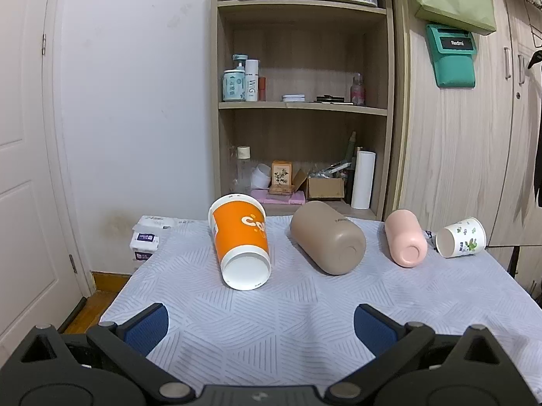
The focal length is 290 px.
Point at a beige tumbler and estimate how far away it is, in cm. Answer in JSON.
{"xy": [335, 243], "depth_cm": 35.3}
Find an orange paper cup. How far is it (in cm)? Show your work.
Pixel: (235, 216)
Edge pixels: (216, 248), (266, 235)
Size in the image = sqrt((266 - 216)^2 + (248 - 235)^2) = 52 px
Real size: about 6.6 cm
Depth = focal length * real size / size in the image = 290 * 6.6 / 52 = 36.8 cm
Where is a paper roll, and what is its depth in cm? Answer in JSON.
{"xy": [365, 160], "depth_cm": 79.7}
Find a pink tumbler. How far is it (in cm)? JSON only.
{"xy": [402, 229], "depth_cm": 39.9}
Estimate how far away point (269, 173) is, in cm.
100.4
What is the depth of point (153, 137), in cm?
111.1
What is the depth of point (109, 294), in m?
1.46
